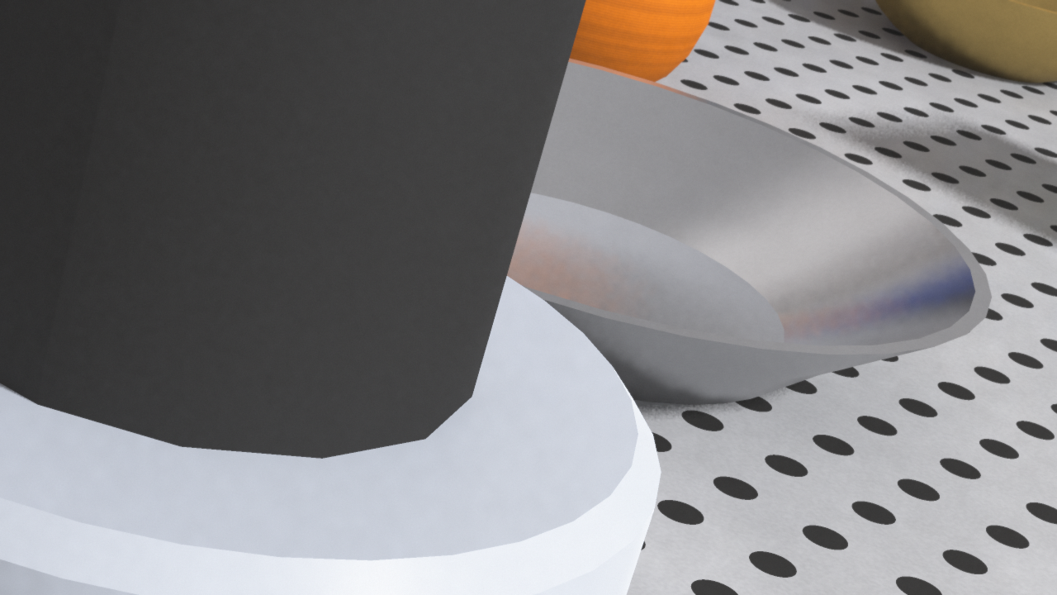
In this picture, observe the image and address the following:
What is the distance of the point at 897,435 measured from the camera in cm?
38.4

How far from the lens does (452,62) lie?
0.223 metres

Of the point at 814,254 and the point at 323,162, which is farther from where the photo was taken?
the point at 814,254

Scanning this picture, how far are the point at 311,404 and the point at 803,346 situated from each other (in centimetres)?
12.5

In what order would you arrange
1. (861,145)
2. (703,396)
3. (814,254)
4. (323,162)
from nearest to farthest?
(323,162) → (703,396) → (814,254) → (861,145)

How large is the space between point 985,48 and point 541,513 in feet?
1.482

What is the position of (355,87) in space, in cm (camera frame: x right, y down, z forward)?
(-1.7, -2.1, 21.9)

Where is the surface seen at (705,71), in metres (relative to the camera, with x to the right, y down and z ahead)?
(0.047, -0.060, 0.585)

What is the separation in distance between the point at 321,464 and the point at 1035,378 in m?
0.230

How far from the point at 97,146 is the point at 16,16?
0.016 meters

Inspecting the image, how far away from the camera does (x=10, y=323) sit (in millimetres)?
230

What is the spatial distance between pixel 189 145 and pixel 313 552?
4.2 centimetres

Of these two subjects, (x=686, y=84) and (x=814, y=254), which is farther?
(x=686, y=84)

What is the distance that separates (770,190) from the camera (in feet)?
1.454

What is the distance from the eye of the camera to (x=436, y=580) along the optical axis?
22.2 centimetres

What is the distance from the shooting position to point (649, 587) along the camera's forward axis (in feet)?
1.006

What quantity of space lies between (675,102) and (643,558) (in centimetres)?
16.4

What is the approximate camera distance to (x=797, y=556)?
1.077 feet

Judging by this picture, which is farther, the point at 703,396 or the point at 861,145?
the point at 861,145

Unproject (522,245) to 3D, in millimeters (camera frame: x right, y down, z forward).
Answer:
(-1, -10, 409)

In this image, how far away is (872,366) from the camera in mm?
412

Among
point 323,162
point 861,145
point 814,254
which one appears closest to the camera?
point 323,162

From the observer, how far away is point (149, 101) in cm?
21.8
